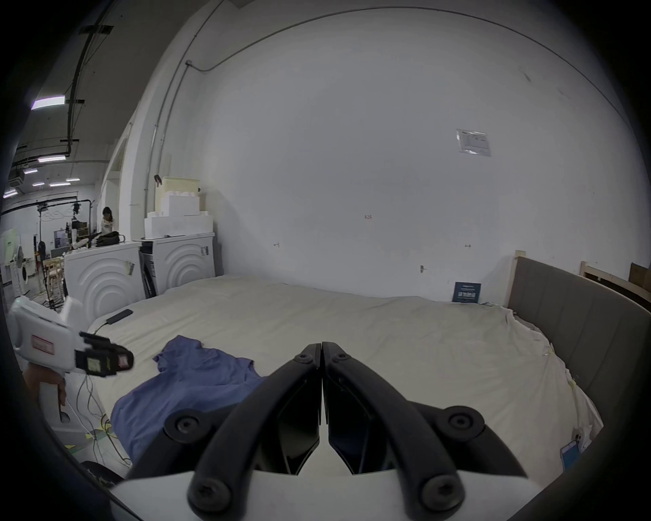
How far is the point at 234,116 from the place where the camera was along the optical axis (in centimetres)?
133.2

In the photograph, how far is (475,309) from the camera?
0.800 m

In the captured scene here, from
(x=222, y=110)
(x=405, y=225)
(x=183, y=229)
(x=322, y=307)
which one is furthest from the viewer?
(x=222, y=110)

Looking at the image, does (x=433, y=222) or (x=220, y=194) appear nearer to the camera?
(x=433, y=222)

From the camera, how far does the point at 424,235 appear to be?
1.003 meters

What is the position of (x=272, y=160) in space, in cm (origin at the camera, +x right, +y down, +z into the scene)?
(-39.6, -74.0, 126.8)

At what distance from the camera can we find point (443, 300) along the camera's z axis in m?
1.012

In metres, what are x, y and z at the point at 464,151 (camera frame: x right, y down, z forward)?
(0.815, -0.641, 0.817)

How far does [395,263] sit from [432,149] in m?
0.722

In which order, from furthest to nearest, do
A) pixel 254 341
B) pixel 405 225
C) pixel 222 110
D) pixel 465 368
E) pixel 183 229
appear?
1. pixel 222 110
2. pixel 183 229
3. pixel 405 225
4. pixel 254 341
5. pixel 465 368

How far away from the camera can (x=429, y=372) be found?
446 mm

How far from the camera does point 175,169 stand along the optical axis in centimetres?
160.0

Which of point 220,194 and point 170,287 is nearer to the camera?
point 170,287

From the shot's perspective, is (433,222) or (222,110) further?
(222,110)

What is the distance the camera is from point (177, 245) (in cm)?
111.9

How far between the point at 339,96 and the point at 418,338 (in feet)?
4.889

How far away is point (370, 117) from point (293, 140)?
1.827 feet

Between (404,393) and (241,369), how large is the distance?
17.44 inches

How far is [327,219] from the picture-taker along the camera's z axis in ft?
3.932

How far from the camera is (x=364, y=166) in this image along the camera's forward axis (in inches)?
41.60

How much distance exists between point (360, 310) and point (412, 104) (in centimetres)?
126.9

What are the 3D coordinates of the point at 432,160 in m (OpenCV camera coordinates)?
(0.614, -0.579, 0.908)

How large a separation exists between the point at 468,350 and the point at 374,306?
0.500m
